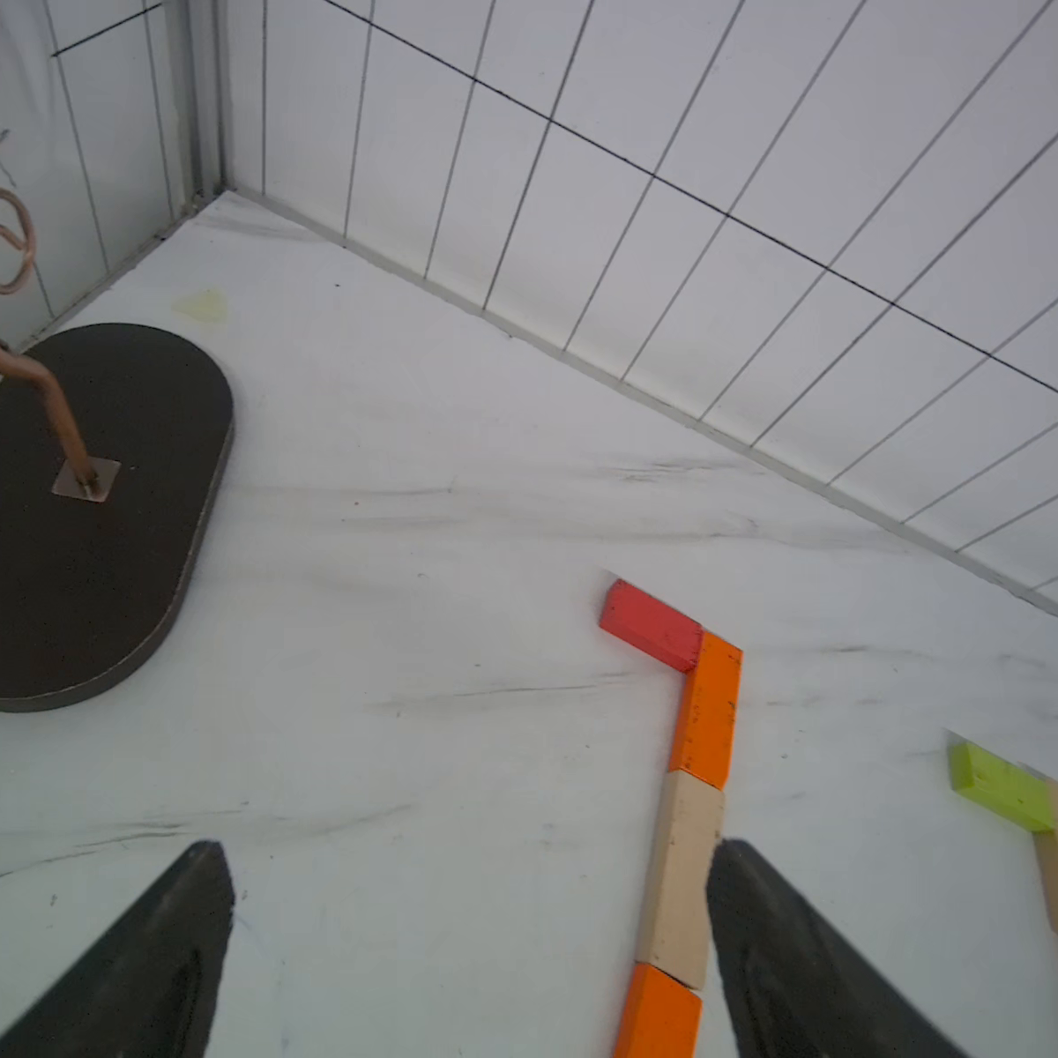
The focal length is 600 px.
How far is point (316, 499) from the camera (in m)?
0.357
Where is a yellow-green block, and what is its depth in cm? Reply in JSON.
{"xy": [998, 784], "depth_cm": 38.5}
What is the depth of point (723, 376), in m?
0.478
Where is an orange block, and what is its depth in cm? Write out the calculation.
Location: (663, 1008)
Edge pixels: (623, 1009), (698, 1024)
Span in pixels = √((698 - 623)² + (1024 - 1009)²) = 76 px
Real span ≈ 3.5 cm
Distance from the camera = focal length · real span / span in pixels = 600 · 3.5 / 76 = 27.6 cm
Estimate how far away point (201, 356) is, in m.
0.358
